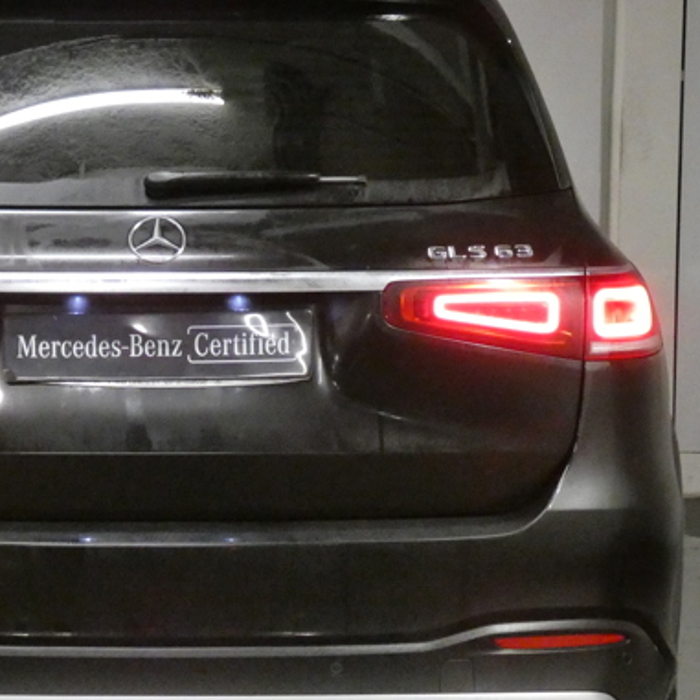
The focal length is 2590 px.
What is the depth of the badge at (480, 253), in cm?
436.5
